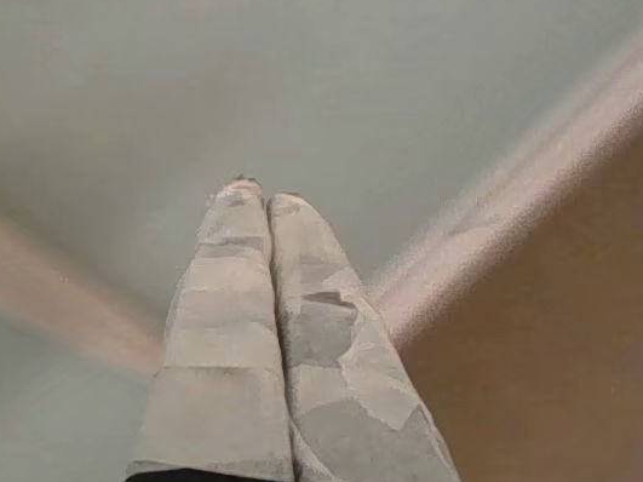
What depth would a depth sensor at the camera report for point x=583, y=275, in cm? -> 97.0
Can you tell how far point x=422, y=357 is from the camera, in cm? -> 94.2
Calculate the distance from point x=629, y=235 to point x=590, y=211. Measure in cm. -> 5.1
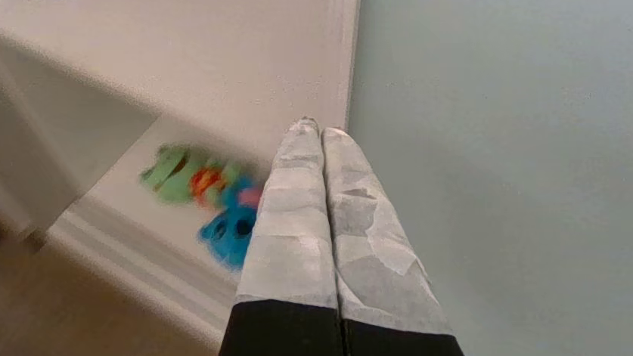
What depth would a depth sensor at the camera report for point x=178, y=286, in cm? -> 90.5
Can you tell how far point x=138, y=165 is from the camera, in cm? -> 104.7
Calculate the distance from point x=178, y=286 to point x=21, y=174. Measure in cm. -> 35.8
